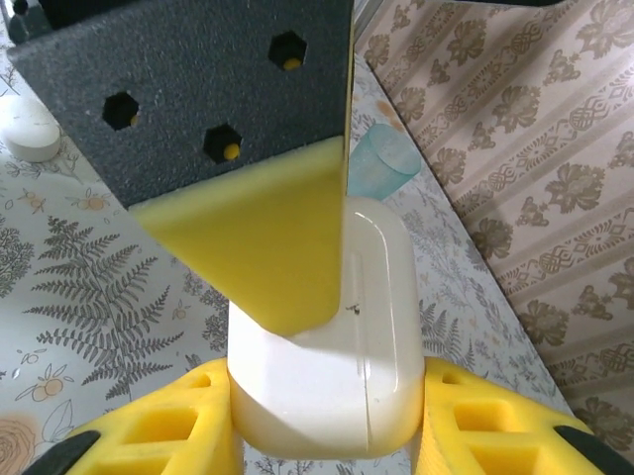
Q1. The surface at column 167, row 274 and the surface at column 203, row 106: which one is nearer to the camera? Tell me briefly.
A1. I'd say the surface at column 203, row 106.

Q2. Let me know whether the surface at column 82, row 243 is farther from the camera than 500 mm. Answer yes or no.
A2. no

Q3. Let me know whether the surface at column 125, row 308 is farther from the camera than 600 mm. Answer yes or no.
A3. no

Q4. Is the surface at column 536, row 203 further away from the camera than the surface at column 82, row 61? Answer yes or no.
A4. yes

Q5. What's the length of the vector from the surface at column 82, row 243 to the surface at column 20, row 283, in millimetres? Tell me briefly.
A5. Close to 52 mm.

Q6. How far into the scene is the surface at column 20, row 283, counting from the camera, in millimetres? Tell me briefly.
A6. Depth: 284 mm.

Q7. What is the distance between the surface at column 203, row 106 and the surface at column 82, row 61, measured point to point, in millimetres? Tell me briefly.
A7. Roughly 21 mm in a straight line.

Q8. Find the real distance, not the image one, between the surface at column 125, row 308 and the surface at column 167, row 274. Report lengths in millimetres. Tell me briefly.
A8. Estimated: 46 mm.

